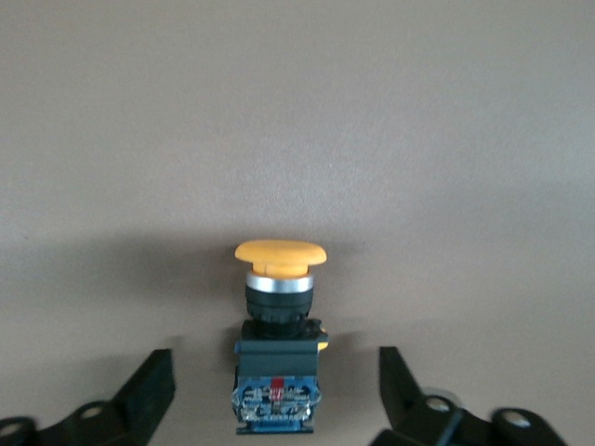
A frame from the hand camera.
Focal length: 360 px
What's the left-right and up-down distance between where the gripper is pointing and the button near x=278, y=325?
Approximately 0.2 cm to the right and 1.8 cm up.

